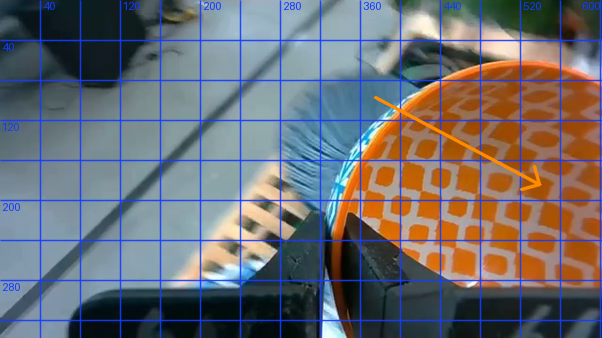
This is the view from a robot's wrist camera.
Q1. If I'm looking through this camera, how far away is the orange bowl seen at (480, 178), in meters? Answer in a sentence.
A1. The orange bowl seen at (480, 178) has a depth from the camera of 0.14 meters.

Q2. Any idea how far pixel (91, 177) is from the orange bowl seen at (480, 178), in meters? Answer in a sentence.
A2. The distance of pixel (91, 177) from the orange bowl seen at (480, 178) is about 1.77 meters.

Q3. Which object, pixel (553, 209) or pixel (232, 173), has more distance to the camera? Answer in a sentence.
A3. Checking pixel (553, 209) against pixel (232, 173), the farther from the camera turns out to be pixel (232, 173).

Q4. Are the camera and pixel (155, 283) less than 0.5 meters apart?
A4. No.

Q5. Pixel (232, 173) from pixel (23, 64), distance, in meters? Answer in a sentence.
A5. The segment joining pixel (232, 173) and pixel (23, 64) has a length of 1.70 meters.

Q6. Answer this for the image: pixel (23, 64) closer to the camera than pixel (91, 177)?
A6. No.

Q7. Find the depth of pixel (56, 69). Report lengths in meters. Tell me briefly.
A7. The scene depth at pixel (56, 69) is 1.93 meters.

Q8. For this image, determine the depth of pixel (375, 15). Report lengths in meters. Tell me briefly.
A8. The distance between the lens and pixel (375, 15) is 1.88 meters.

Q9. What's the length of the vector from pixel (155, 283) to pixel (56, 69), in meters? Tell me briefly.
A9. distance from pixel (155, 283) to pixel (56, 69) is roughly 1.65 meters

